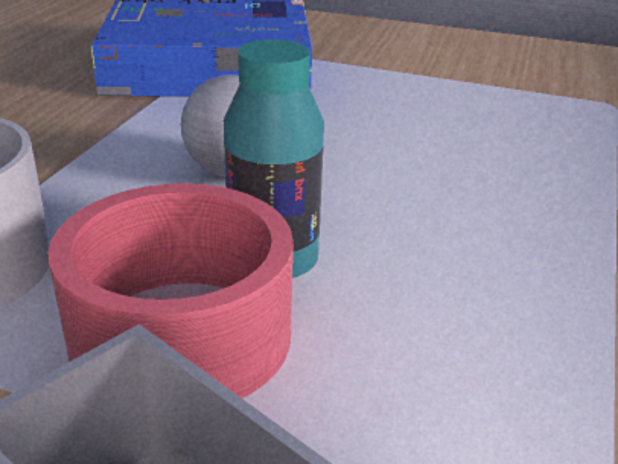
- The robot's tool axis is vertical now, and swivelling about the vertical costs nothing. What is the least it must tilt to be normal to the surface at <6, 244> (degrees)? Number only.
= 89
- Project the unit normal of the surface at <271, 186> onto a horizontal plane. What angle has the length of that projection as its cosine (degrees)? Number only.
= 0
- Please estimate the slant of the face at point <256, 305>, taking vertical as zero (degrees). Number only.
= 0
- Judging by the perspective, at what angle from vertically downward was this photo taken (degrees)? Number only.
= 58
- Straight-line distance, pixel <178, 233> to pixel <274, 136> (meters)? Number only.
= 0.062
